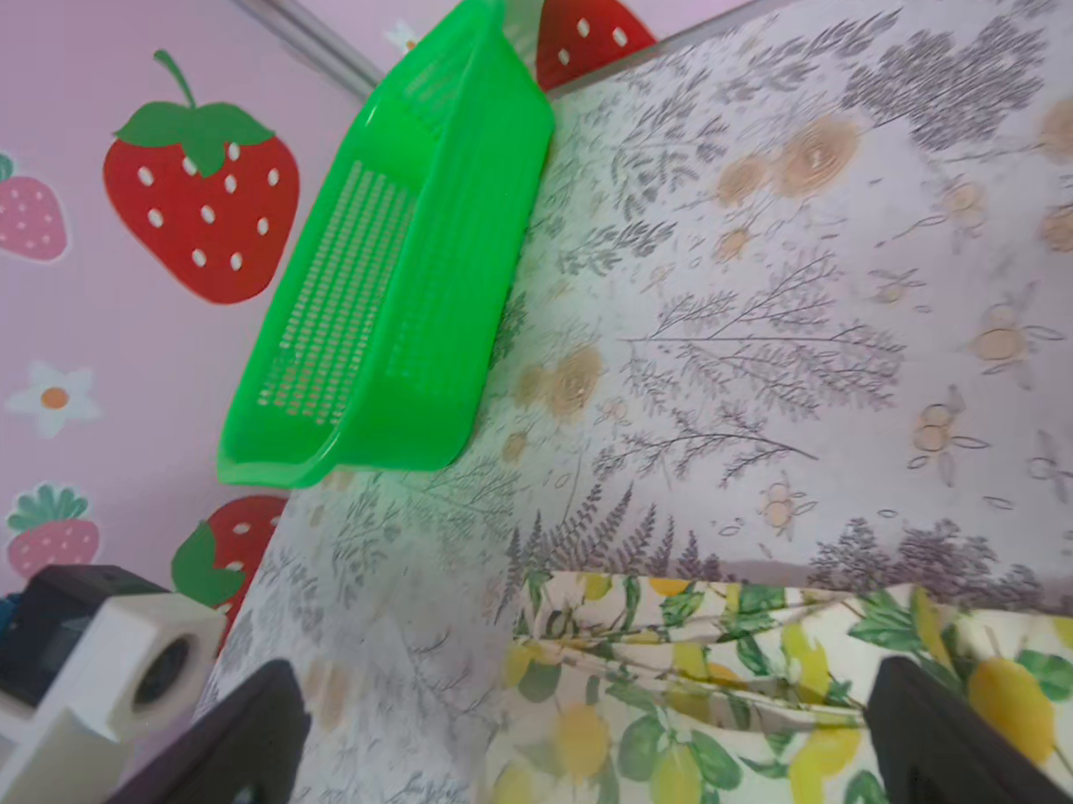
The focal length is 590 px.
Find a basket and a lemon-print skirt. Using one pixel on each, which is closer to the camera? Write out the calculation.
Basket: at (366, 367), depth: about 32.6 cm
Lemon-print skirt: at (681, 761), depth: about 20.2 cm
Comparison: 20.2 < 32.6
Closer to the camera: lemon-print skirt
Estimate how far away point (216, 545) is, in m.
0.632
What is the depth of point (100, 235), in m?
0.549
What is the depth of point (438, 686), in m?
0.336
